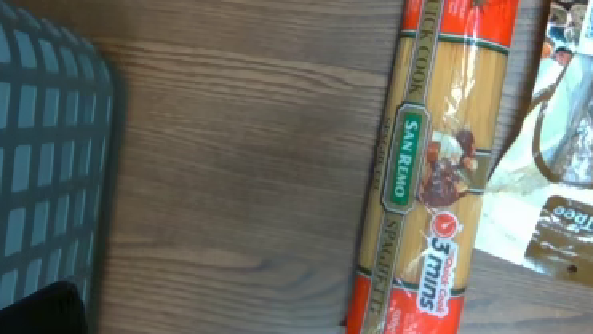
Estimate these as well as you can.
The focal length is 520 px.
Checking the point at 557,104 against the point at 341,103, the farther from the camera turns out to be the point at 341,103.
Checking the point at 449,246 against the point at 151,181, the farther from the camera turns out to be the point at 151,181.
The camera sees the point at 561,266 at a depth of 37 cm.
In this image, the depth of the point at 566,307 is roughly 39 cm.
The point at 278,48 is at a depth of 42 cm.
